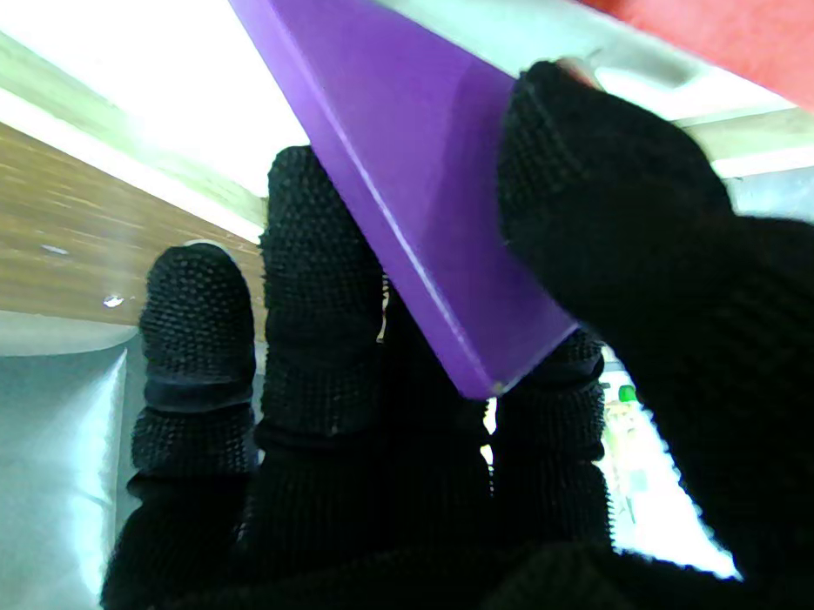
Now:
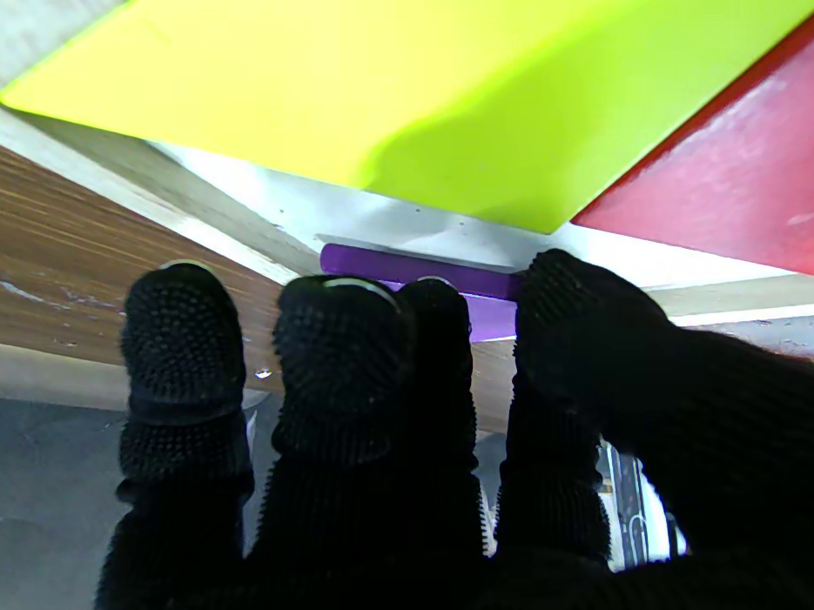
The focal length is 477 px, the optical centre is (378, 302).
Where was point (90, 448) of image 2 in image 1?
out of view
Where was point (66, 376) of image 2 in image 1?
out of view
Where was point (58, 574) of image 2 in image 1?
out of view
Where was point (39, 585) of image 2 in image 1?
out of view
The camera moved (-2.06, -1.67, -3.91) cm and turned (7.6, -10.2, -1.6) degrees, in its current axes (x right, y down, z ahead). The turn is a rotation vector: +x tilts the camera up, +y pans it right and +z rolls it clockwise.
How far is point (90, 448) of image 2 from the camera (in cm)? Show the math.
In image 1: out of view, so can't triangulate
Estimated depth ~ 34.5 cm
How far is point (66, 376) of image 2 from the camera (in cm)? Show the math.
In image 1: out of view, so can't triangulate
Estimated depth ~ 30.4 cm
